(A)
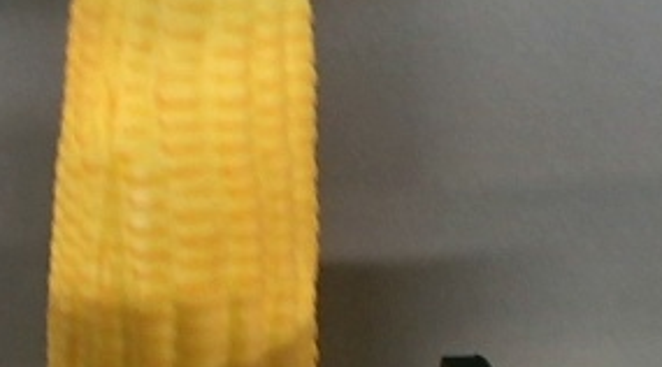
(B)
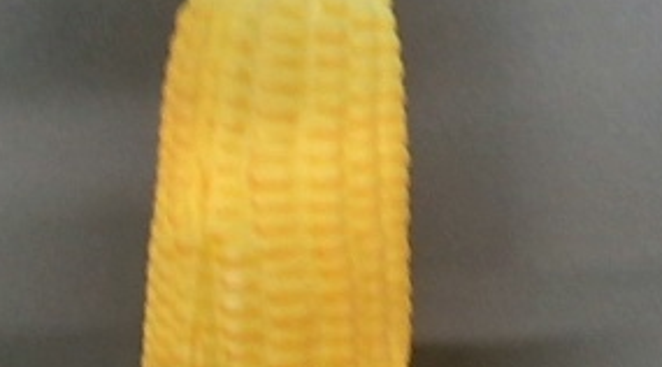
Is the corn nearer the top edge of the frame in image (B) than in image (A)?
no
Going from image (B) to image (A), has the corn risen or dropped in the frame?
risen
